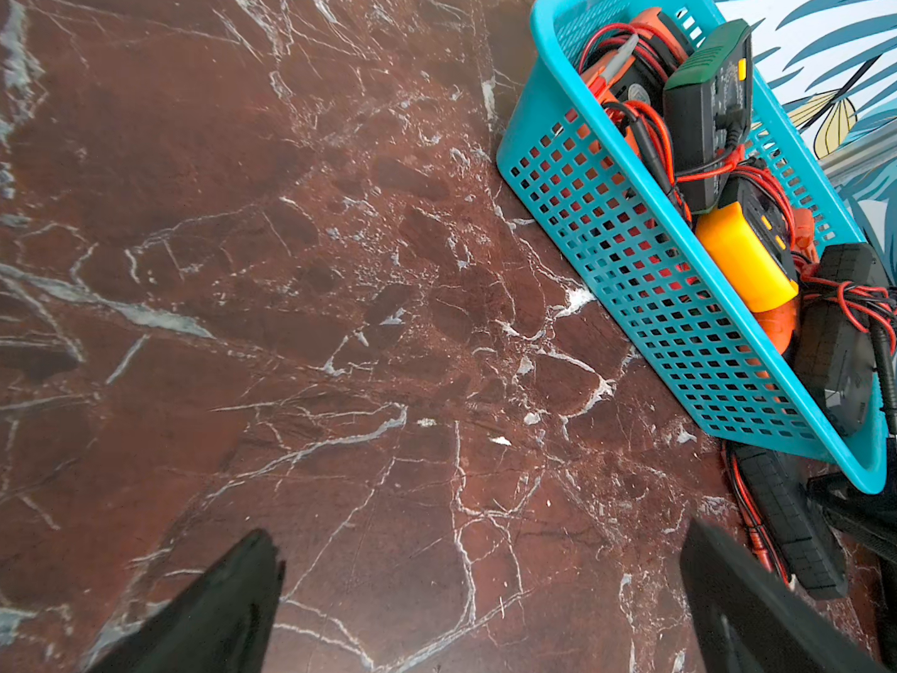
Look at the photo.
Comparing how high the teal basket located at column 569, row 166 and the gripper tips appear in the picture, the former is higher.
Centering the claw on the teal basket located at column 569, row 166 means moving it 5.5 centimeters right and 4.0 centimeters up.
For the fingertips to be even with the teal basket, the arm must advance 21.1 centimeters.
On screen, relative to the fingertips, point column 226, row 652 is lower.
